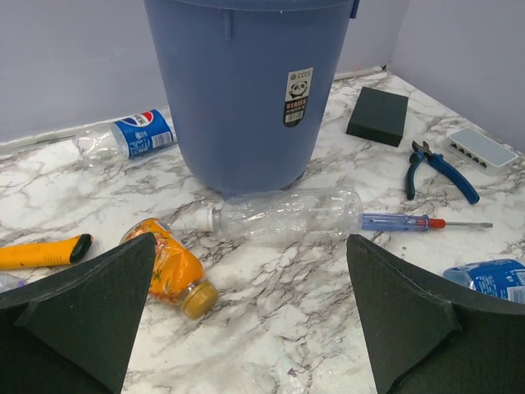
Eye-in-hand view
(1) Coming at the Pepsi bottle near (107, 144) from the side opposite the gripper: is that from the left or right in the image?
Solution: left
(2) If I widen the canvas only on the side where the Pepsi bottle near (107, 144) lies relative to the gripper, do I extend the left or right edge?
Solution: left
